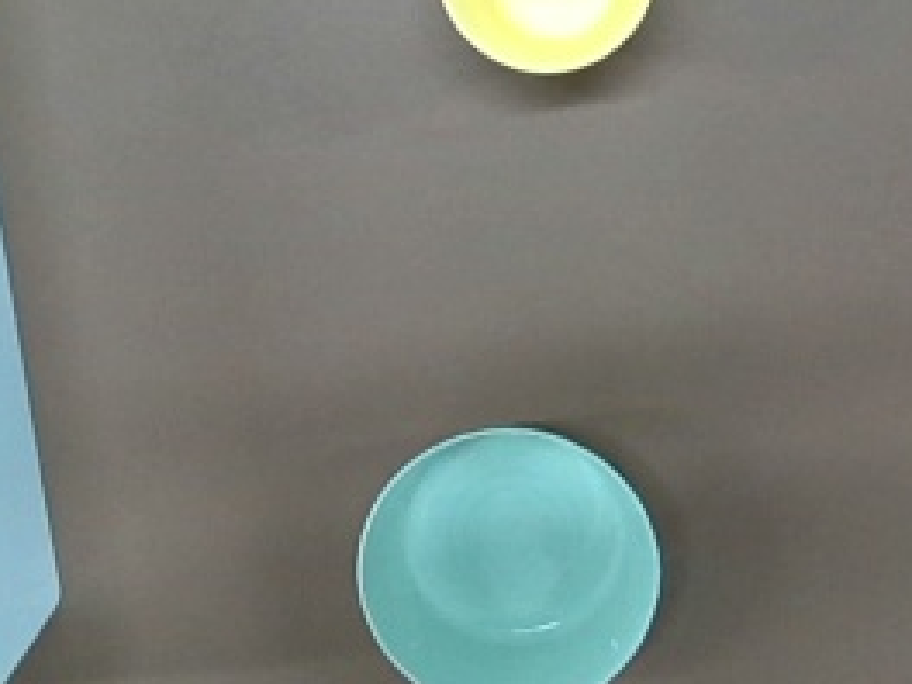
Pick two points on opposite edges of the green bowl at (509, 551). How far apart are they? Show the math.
Real size: about 12.4 cm
Edges: (357, 571), (658, 571)
Size in the image = 658 - 357 = 301 px
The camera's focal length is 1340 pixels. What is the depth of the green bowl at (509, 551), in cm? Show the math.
Depth = focal length * real size / size in the image = 1340 * 12.4 / 301 = 55.2 cm
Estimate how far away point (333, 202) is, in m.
0.549
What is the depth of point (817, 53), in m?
0.540
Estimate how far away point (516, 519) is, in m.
0.569
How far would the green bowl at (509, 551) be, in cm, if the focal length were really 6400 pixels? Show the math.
Depth = focal length * real size / size in the image = 6400 * 12.4 / 301 = 263.7 cm
